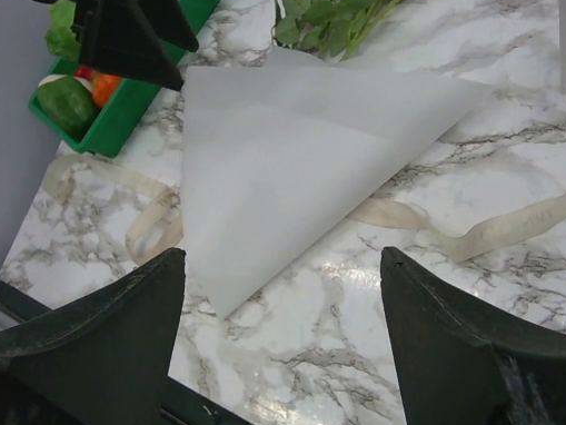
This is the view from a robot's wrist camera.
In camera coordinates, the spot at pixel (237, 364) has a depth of 445 mm.
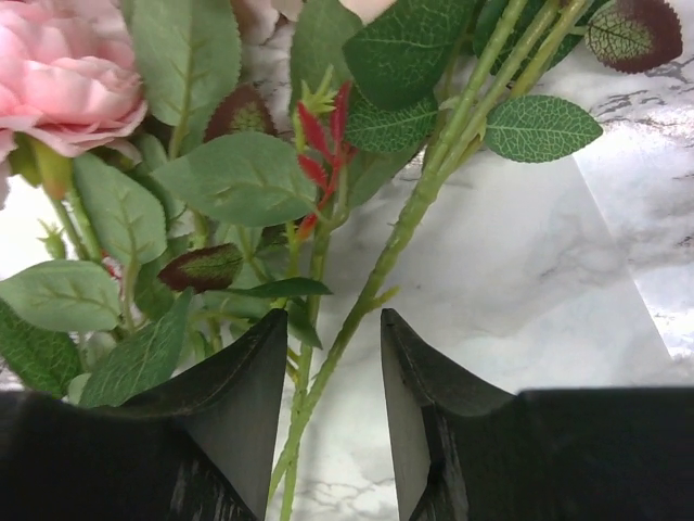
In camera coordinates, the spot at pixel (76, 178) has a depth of 144 mm.
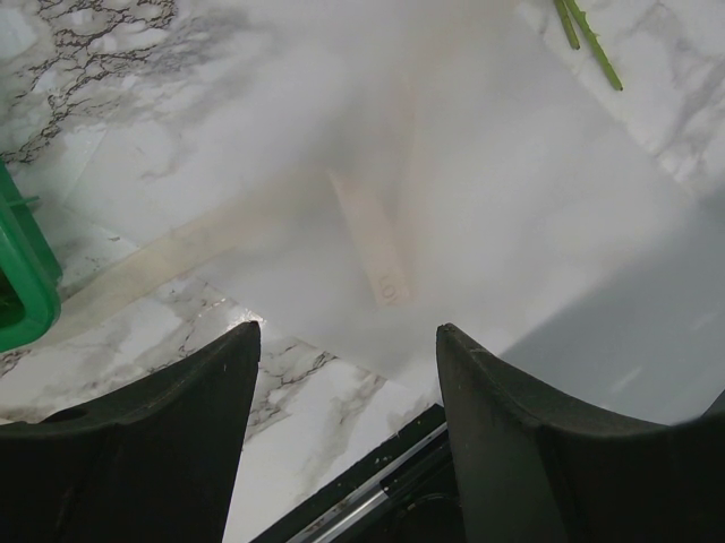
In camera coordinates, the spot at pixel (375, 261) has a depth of 308 mm.
